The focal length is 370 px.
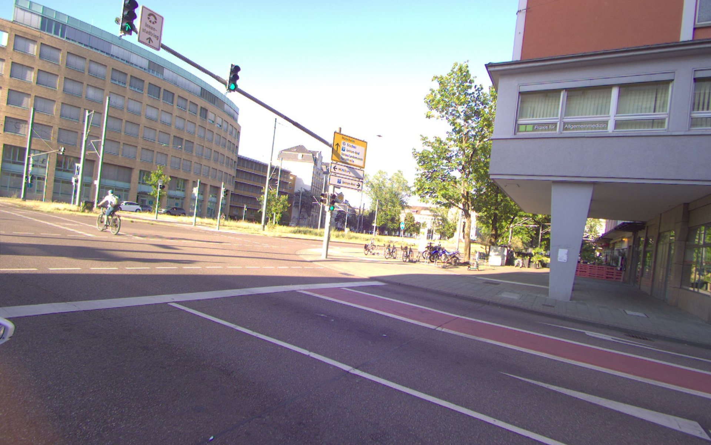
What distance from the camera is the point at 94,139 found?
55434 mm

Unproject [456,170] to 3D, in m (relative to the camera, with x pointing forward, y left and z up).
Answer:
(29.38, -7.98, 4.84)

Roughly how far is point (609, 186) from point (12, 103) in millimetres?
67213

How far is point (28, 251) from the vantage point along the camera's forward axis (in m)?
8.67

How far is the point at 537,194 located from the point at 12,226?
20.8 m

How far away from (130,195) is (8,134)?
1624 centimetres

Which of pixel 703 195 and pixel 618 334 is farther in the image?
pixel 703 195

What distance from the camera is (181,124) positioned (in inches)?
2652

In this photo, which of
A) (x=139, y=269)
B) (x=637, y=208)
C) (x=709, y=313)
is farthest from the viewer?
(x=637, y=208)

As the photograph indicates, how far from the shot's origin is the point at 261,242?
23.0 metres

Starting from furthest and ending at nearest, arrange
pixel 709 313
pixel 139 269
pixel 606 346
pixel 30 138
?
pixel 30 138 → pixel 709 313 → pixel 139 269 → pixel 606 346

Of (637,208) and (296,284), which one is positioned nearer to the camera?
(296,284)

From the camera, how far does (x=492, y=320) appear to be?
854cm

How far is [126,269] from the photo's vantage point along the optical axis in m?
8.10

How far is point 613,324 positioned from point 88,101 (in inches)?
2674

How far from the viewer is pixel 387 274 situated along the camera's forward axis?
582 inches

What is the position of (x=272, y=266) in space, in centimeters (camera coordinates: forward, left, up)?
(1256, 290, -112)

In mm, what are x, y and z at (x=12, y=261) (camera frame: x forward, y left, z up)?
(7278, 6864, -548)

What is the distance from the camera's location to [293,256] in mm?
17914

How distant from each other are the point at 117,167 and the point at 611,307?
6722 cm

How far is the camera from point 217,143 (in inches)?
3068

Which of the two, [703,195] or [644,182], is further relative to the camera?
[703,195]

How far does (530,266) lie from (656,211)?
70.5 ft
